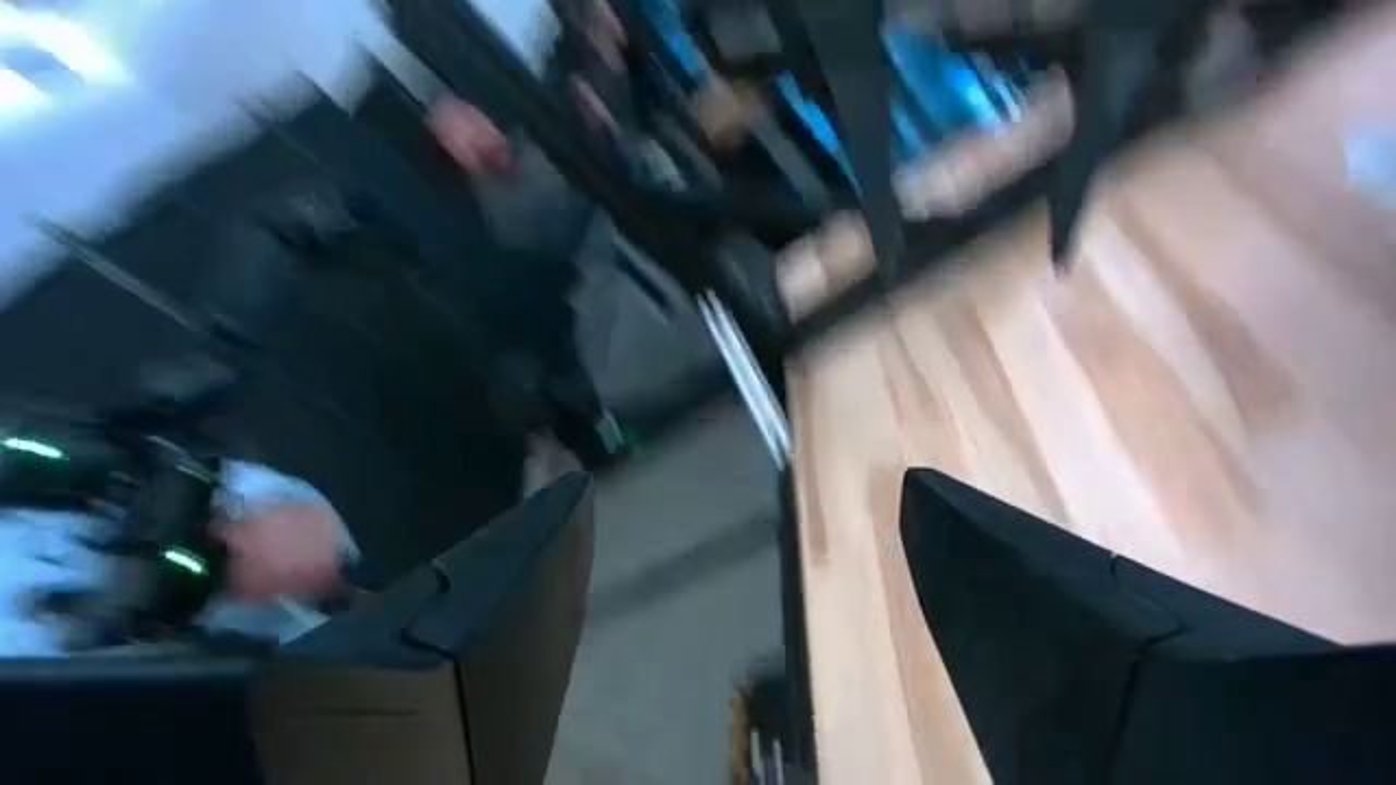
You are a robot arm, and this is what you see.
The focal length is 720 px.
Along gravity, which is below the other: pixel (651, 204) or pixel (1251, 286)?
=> Pixel (1251, 286).
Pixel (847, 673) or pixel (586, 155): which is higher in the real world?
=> Pixel (586, 155).
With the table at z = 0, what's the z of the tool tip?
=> 31.0 cm.
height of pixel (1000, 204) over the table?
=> 1.9 cm.
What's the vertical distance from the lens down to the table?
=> 37.9 cm.
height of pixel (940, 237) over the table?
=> 1.9 cm.
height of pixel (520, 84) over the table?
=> 35.0 cm.
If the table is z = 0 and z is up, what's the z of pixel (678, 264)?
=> 15.1 cm.
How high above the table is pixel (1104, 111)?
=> 26.7 cm.
